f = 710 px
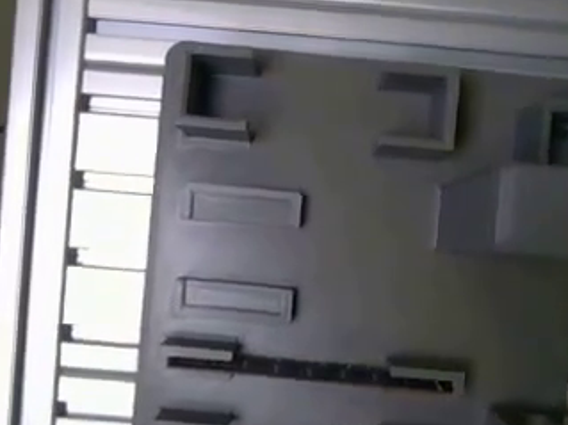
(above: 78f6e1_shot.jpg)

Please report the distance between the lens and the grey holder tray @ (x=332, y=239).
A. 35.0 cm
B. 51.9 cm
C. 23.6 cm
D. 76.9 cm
A

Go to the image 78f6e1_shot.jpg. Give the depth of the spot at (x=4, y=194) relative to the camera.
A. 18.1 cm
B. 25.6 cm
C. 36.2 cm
C

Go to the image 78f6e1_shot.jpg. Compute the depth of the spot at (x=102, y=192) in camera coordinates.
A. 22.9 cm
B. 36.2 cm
B

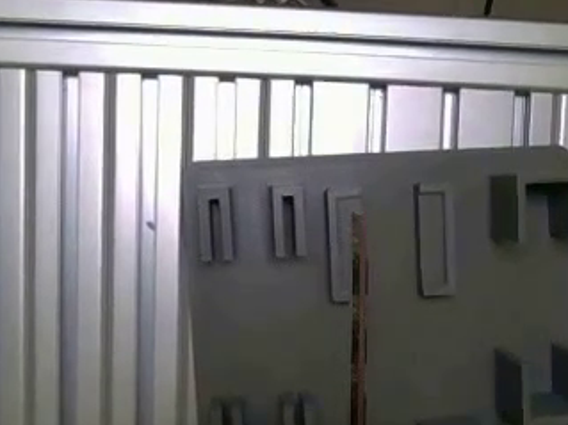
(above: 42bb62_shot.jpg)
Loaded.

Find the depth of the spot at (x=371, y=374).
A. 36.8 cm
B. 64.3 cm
A

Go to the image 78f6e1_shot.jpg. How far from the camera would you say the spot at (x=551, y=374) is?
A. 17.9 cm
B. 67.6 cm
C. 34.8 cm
C

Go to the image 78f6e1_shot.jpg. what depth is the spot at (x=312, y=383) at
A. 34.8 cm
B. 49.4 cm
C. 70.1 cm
A

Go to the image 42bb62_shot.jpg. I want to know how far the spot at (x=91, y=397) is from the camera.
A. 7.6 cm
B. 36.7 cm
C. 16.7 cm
B

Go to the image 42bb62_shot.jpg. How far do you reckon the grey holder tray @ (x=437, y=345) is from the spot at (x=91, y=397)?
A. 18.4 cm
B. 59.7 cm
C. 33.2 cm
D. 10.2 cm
A

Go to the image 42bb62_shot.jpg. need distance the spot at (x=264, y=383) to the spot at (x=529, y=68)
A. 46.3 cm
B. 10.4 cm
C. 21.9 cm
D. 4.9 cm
C

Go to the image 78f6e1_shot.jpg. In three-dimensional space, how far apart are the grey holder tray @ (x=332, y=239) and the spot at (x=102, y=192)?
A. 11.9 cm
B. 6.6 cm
A

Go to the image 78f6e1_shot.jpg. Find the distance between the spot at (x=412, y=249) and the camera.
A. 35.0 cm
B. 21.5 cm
A

